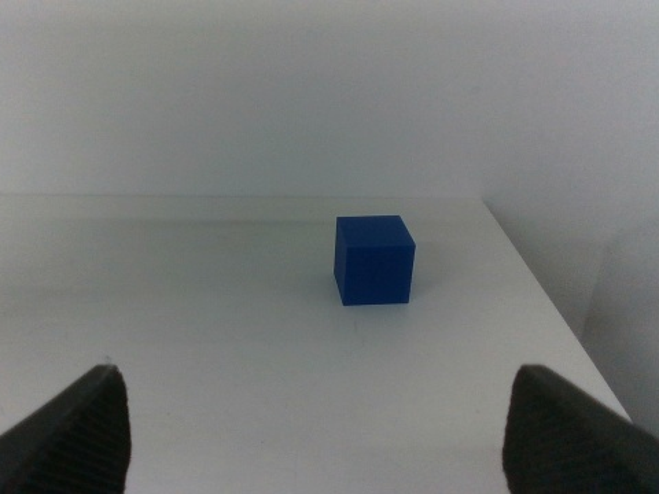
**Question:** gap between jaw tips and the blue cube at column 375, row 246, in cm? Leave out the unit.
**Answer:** 33.6

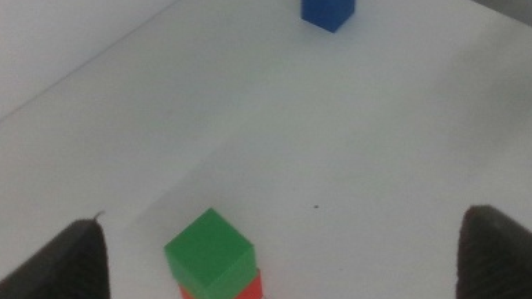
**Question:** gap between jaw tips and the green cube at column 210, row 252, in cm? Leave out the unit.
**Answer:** 36.9

